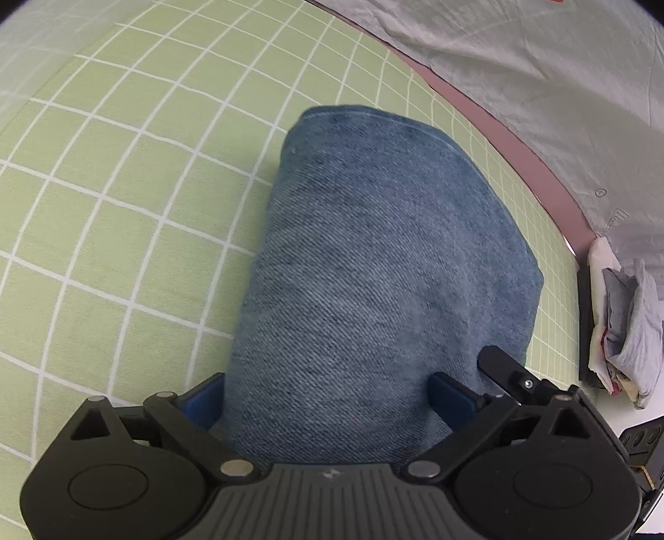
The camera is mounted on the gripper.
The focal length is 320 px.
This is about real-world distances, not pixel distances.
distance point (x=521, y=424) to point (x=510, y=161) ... 48.1 cm
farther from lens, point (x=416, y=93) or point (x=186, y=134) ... point (x=416, y=93)
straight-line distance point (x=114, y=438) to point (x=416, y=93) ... 38.8 cm
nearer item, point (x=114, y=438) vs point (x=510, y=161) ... point (x=114, y=438)
